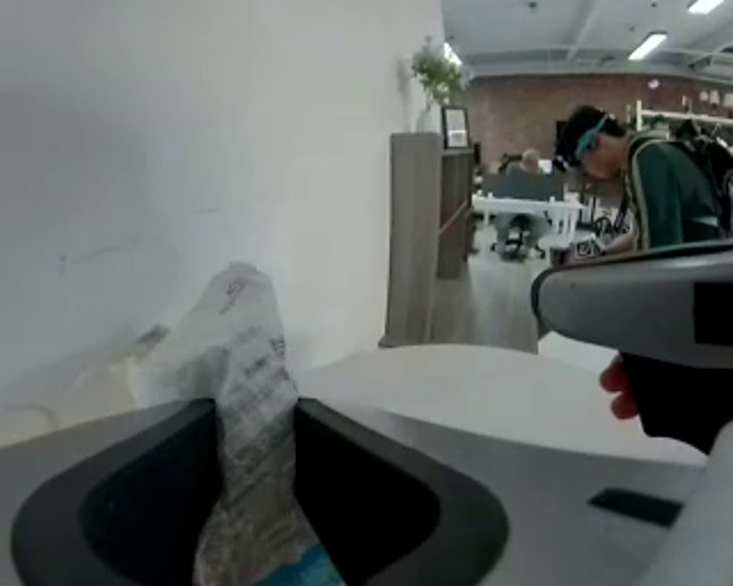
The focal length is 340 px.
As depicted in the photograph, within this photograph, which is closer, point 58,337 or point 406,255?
point 58,337

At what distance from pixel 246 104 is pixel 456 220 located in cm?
124.1

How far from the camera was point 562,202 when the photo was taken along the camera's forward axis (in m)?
3.29

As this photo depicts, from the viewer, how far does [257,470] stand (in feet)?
0.34

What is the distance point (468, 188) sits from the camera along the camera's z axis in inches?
60.98

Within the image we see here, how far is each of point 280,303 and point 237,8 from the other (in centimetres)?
44.3

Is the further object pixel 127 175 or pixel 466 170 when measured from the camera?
pixel 466 170

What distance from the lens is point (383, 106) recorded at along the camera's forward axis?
0.83 meters

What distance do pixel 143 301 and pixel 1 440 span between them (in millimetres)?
193

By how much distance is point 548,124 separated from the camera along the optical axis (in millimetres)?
5053

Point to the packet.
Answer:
(239, 335)

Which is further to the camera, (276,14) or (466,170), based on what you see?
(466,170)

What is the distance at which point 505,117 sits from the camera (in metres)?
5.17

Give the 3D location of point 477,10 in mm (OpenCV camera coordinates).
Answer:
(1472, -3048, 3258)

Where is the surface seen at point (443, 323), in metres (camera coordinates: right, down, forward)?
(0.263, 0.107, 1.246)

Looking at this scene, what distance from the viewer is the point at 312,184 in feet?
1.89

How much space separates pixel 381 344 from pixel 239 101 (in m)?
0.87

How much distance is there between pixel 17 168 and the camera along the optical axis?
0.534 ft
